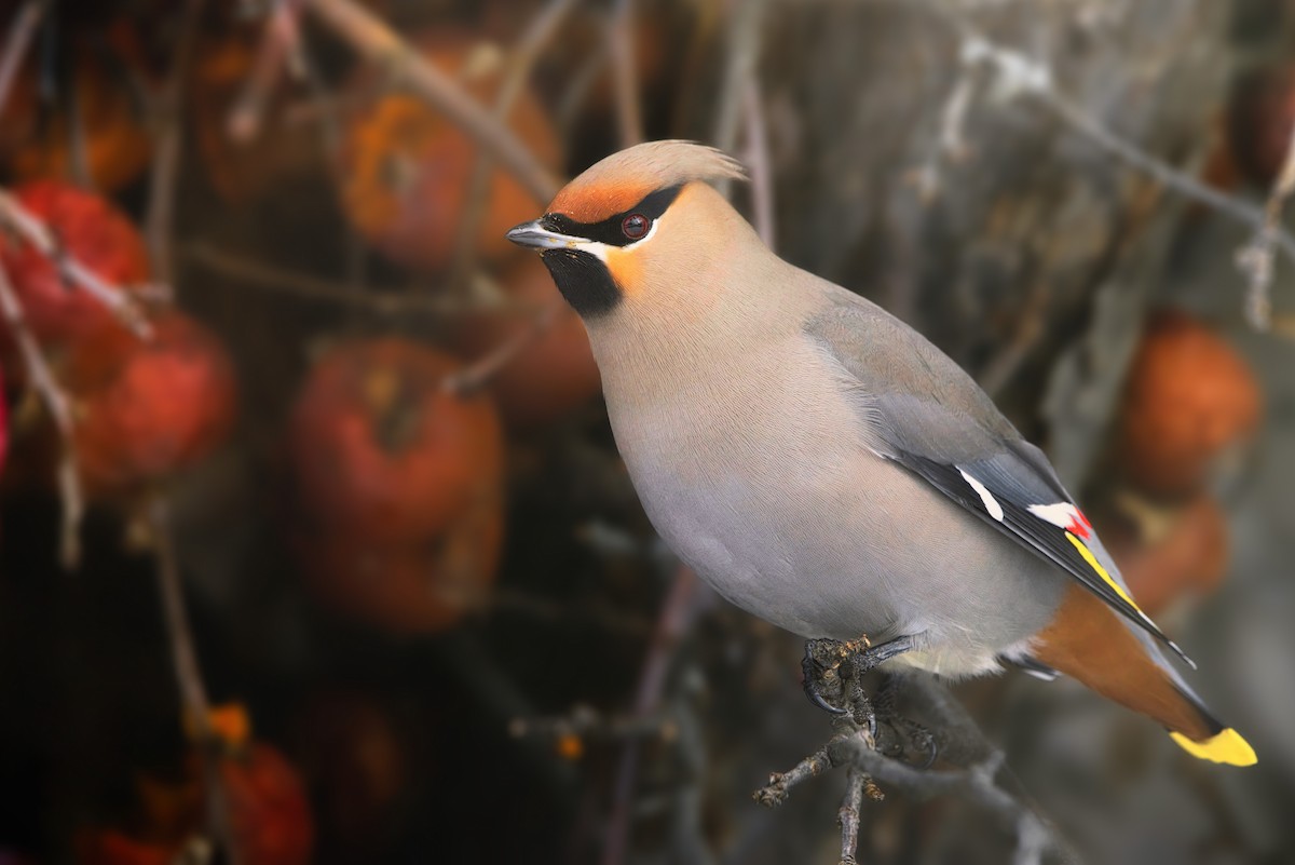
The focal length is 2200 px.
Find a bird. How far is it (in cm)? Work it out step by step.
Position in the image: (837, 450)
Opposite edges: (548, 207), (1252, 761)
Size in pixels = sqrt((1252 - 548)**2 + (761 - 207)**2) = 896 px
Real size ~ 16.1 cm
Distance = focal length * real size / size in pixels = 2200 * 16.1 / 896 = 39.5 cm
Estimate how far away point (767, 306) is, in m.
0.394
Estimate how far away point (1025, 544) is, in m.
0.407
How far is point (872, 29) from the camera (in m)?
0.521
